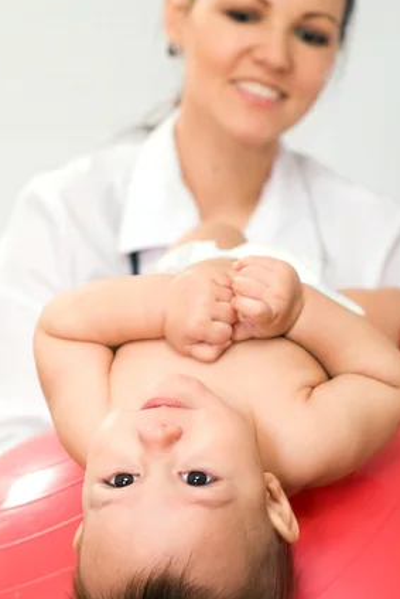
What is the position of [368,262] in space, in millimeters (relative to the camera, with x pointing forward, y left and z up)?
(1491, -258, 56)

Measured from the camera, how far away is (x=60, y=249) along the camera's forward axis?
1.40 m

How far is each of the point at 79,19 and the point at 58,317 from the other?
50.3 inches

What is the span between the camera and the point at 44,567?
2.65 feet

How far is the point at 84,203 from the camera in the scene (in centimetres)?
143

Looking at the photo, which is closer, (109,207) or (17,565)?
(17,565)

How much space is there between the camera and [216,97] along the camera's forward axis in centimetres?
139

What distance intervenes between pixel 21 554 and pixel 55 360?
19cm

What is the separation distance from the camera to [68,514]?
2.78 feet

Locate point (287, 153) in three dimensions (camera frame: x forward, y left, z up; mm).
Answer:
(1546, -139, 231)

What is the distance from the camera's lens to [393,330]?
114 centimetres

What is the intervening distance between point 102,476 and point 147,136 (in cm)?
94

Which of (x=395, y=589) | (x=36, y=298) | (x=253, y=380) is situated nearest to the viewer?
(x=395, y=589)

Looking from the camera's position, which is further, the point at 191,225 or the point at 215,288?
the point at 191,225

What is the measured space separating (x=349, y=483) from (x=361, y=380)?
9cm

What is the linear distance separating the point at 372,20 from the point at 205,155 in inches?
36.1

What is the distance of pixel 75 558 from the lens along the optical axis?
2.62 feet

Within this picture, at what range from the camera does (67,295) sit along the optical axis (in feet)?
3.16

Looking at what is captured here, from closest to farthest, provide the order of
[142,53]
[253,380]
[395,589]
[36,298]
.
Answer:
[395,589] → [253,380] → [36,298] → [142,53]

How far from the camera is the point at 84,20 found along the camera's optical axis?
207 centimetres

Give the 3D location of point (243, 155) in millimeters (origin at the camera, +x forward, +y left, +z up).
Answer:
(1453, -65, 215)

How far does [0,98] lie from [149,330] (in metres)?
1.27

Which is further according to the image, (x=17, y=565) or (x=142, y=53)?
(x=142, y=53)
